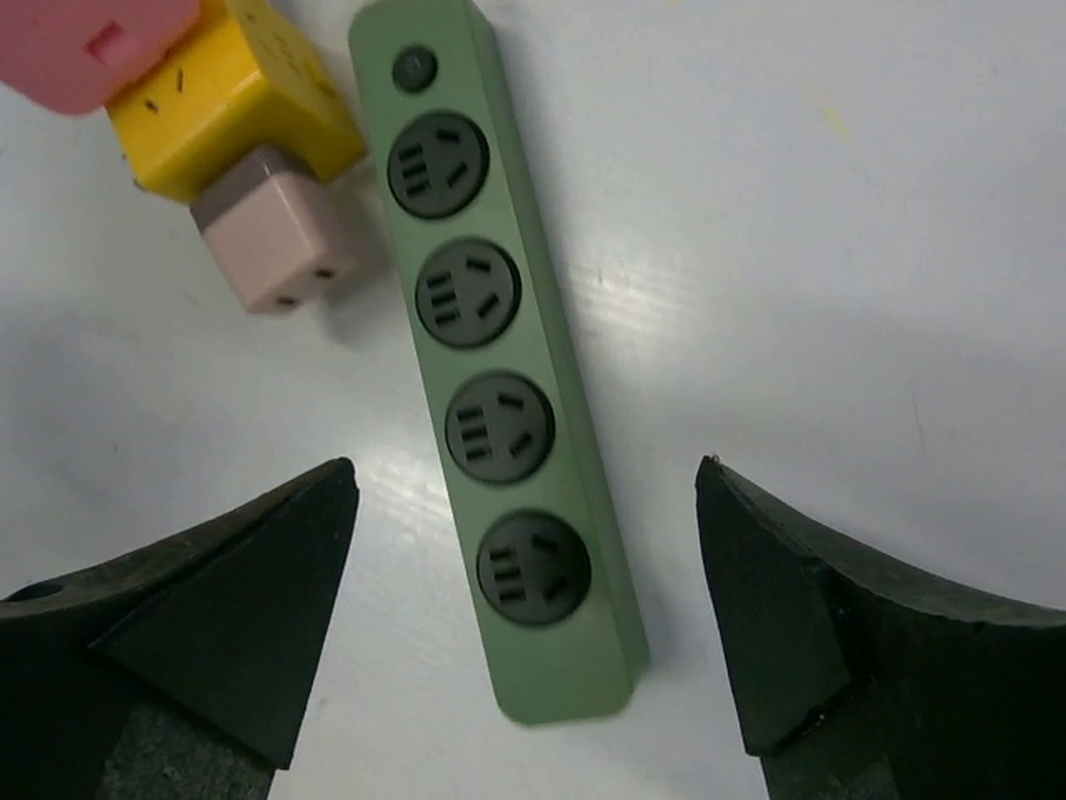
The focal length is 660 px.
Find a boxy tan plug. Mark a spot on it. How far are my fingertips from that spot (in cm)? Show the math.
Where the fingertips would meet: pixel (522, 478), depth ≈ 14.9 cm
Boxy tan plug: pixel (275, 234), depth ≈ 21.5 cm
Ahead = object depth - fingertip depth = 21.5 - 14.9 = 6.6 cm
Right of the fingertips ≈ -8.4 cm
Down from the fingertips ≈ -7.2 cm
Total distance = √(ahead² + right² + down²) = √(6.6² + (-8.4)² + (-7.2)²) = 12.9 cm
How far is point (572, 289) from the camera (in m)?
0.23
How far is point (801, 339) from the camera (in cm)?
20.9
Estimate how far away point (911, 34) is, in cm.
20.2
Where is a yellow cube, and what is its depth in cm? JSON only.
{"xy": [242, 84], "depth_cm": 20.4}
